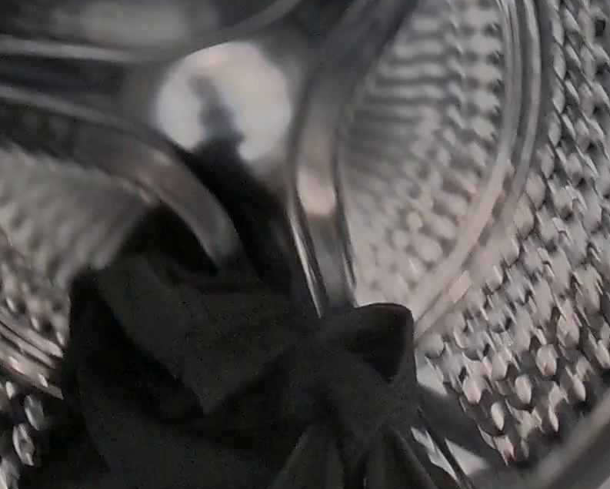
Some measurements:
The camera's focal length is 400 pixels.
- What's the straight distance from the point at (533, 108) over to the point at (309, 182)?
[a] 112 mm
[b] 201 mm
- b
- Report the depth value at the point at (178, 172).
[a] 220 mm
[b] 151 mm
- a
- Please compute the straight-line distance between the point at (461, 222) and the point at (178, 172).
[a] 1108 mm
[b] 665 mm
[c] 240 mm
[d] 399 mm
- c
- From the point at (601, 94), how far is the point at (35, 41)?
[a] 580 mm
[b] 354 mm
- b
- please estimate depth for the point at (145, 101)
[a] 379 mm
[b] 198 mm
- b
- Is it the case that the point at (533, 108) lies farther from the camera than the point at (309, 182)?
[a] Yes
[b] No
- a
